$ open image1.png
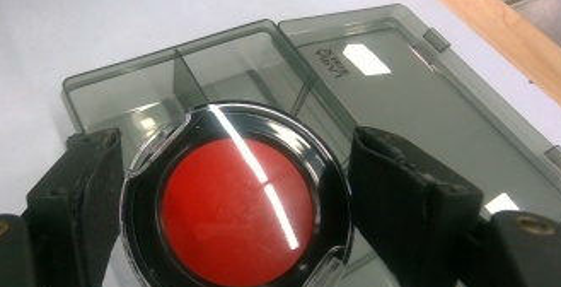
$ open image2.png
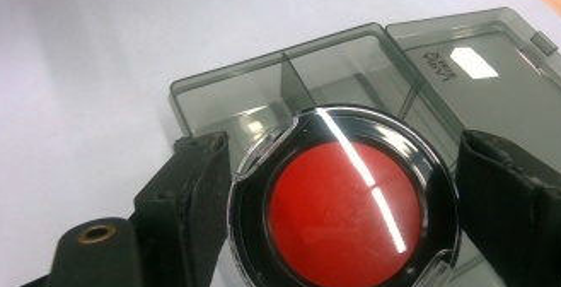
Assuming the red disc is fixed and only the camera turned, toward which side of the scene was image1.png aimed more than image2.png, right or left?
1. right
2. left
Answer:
1.
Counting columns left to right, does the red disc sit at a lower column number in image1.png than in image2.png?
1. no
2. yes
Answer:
2.
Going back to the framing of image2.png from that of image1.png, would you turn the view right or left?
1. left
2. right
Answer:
1.
